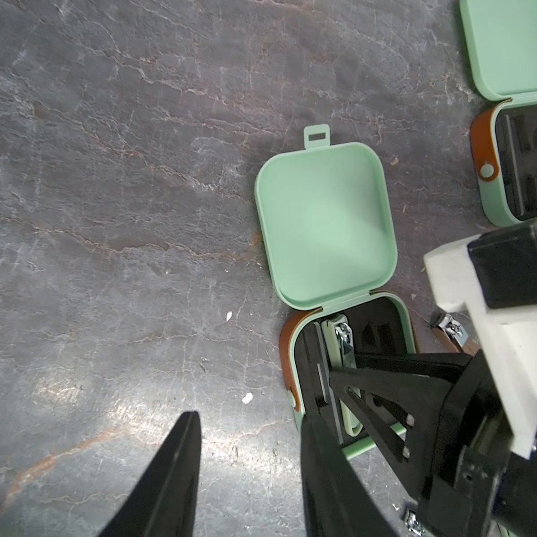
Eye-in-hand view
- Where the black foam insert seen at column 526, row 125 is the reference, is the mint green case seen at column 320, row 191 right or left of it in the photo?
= left
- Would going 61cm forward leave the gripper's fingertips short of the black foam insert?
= No.
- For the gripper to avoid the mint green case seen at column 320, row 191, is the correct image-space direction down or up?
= down
